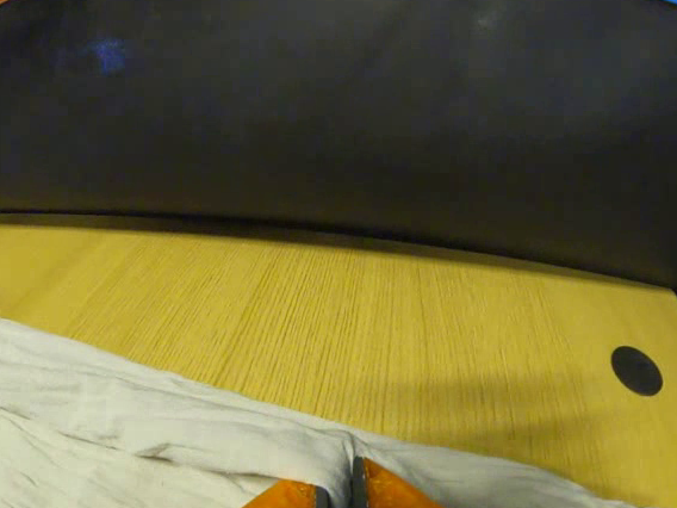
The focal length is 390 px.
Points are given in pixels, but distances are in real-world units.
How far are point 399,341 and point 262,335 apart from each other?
92 millimetres

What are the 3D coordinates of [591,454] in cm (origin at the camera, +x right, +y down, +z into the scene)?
(16.1, 13.4, 16.6)

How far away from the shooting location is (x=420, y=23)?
184mm

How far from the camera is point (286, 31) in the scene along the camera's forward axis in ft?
0.644

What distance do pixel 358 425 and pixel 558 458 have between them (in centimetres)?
12.7

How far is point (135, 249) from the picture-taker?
1.023 ft

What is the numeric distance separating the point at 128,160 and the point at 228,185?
9.5 centimetres

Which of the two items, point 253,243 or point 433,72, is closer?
point 433,72

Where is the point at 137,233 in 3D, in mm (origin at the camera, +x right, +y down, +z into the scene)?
(-194, -29, 334)

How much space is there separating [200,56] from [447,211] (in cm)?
21.8

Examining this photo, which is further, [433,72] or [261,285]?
[261,285]

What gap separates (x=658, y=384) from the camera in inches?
8.28

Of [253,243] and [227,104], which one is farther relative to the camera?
[253,243]

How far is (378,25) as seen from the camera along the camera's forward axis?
0.189 meters

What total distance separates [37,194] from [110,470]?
1.147 feet

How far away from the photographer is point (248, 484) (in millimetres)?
131

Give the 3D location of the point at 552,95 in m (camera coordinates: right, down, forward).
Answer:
(0.135, -0.121, 0.198)

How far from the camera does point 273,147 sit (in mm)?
259

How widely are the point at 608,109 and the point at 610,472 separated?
267 mm

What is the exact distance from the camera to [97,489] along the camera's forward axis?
0.122 metres

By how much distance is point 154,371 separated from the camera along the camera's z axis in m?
0.201
